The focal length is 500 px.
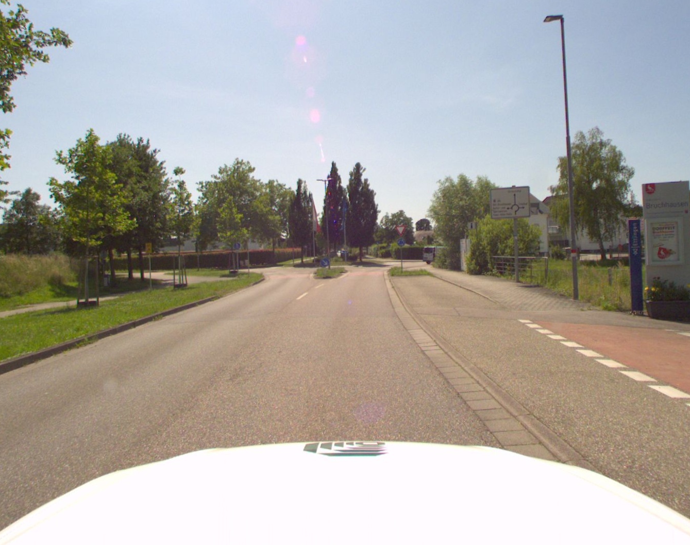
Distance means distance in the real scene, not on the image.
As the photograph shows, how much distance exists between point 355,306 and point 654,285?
756 centimetres

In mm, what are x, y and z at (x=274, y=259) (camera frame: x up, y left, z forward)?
(2032, 10817, 75236)

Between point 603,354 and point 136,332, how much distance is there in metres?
9.25

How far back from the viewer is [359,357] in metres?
7.41

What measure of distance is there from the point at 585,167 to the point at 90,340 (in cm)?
5089

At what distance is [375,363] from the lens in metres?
6.94

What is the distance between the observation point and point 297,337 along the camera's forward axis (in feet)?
30.7

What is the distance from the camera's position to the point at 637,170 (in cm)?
5333

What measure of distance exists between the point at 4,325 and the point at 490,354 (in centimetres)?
1352

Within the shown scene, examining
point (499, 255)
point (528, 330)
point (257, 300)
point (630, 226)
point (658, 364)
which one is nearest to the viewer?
point (658, 364)

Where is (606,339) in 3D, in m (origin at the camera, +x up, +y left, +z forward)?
(-1.16, -4.64, 9.01)

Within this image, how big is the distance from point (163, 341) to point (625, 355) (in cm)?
789

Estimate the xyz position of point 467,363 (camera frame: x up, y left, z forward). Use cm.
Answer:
(-121, -164, 685)

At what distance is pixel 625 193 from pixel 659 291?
152ft

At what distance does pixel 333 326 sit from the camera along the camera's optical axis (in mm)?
10513

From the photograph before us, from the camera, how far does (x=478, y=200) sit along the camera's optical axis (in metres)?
35.2

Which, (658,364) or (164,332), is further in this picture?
(164,332)

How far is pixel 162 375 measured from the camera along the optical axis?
663 centimetres

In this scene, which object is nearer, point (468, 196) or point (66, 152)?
point (66, 152)

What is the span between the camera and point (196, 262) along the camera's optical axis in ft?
248

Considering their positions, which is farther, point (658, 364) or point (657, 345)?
point (657, 345)

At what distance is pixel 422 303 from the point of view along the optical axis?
14936 mm

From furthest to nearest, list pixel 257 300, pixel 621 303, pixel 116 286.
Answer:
pixel 116 286, pixel 257 300, pixel 621 303
